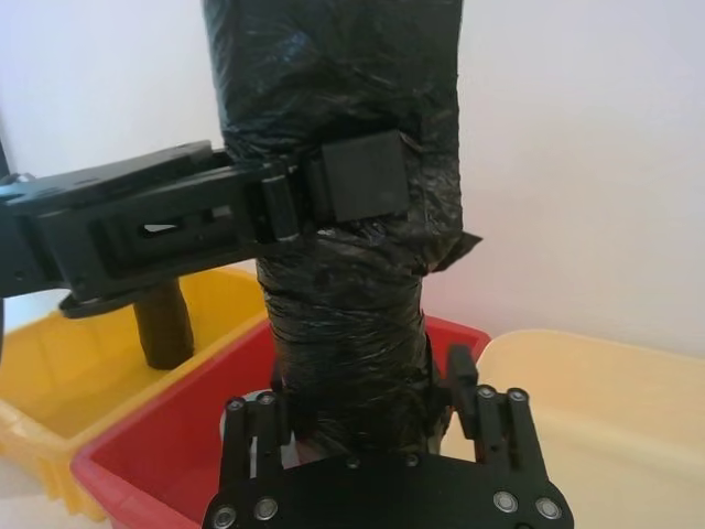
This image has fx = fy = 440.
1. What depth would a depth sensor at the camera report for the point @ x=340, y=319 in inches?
5.1 inches
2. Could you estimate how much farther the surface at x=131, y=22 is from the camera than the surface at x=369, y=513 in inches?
14.1 inches
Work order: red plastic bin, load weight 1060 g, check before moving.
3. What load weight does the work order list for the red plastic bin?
The work order lists a load weight of 1060 g.
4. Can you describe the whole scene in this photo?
Black mechanical grippers are around an object wrapped in shiny, wrinkled black plastic. Behind it, yellow, red and cream bins stand side by side against a plain pale wall. A dark, cylindrical object can also be seen at the yellow bin.
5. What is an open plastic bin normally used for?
Storing or sorting items
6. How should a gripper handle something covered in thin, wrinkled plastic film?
Grip gently and avoid tearing the film
